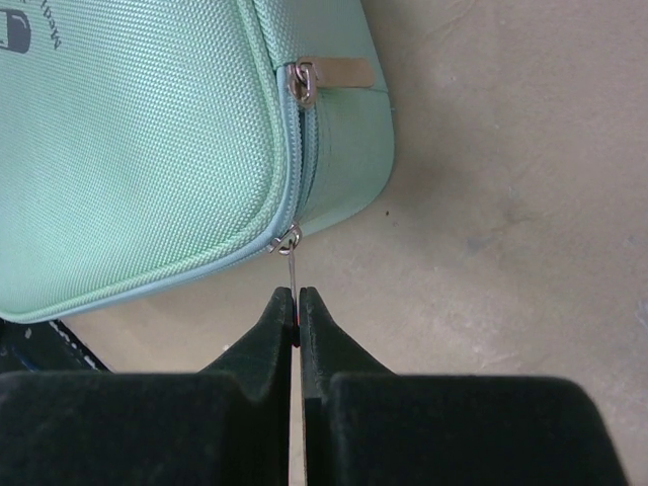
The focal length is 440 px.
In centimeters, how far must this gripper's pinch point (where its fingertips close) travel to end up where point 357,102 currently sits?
7.3

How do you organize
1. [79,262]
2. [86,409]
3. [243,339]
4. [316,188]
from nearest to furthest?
[86,409] → [243,339] → [316,188] → [79,262]

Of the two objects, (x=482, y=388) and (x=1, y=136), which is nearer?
(x=482, y=388)

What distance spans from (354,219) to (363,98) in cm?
7.0

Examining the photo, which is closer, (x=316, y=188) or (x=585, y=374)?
(x=316, y=188)

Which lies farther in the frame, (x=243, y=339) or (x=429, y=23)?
(x=429, y=23)

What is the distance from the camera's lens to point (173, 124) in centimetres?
14.3

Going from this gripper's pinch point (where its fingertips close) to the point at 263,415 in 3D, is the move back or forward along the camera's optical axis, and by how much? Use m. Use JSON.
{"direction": "back", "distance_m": 0.104}

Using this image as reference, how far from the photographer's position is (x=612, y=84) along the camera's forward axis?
168mm

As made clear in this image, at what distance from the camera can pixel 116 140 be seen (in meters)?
0.155

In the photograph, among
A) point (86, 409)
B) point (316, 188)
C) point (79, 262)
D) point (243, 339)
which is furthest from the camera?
point (79, 262)

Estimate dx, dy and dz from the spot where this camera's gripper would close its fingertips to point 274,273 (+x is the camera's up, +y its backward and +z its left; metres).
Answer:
(0.000, -0.103, 0.019)

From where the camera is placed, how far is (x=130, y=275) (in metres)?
0.166

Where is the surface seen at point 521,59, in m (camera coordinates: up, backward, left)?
(0.073, -0.179, -0.079)

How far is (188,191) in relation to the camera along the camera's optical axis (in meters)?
0.145

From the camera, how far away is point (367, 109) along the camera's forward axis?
0.561ft

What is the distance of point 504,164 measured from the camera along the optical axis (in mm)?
189

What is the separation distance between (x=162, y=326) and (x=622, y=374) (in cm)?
26.4

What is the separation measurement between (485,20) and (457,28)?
0.037 feet

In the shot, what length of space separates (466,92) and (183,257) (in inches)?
5.33

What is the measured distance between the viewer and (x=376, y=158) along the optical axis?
186mm

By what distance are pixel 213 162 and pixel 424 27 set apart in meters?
0.118

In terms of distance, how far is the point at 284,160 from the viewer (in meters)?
0.131

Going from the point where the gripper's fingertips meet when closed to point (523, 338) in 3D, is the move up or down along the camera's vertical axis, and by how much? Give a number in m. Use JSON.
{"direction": "down", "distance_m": 0.024}

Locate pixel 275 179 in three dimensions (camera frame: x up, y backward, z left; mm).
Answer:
(19, -132, 15)

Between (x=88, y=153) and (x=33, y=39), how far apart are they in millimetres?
54

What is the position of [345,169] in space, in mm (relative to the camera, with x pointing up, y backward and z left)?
(26, -159, -7)
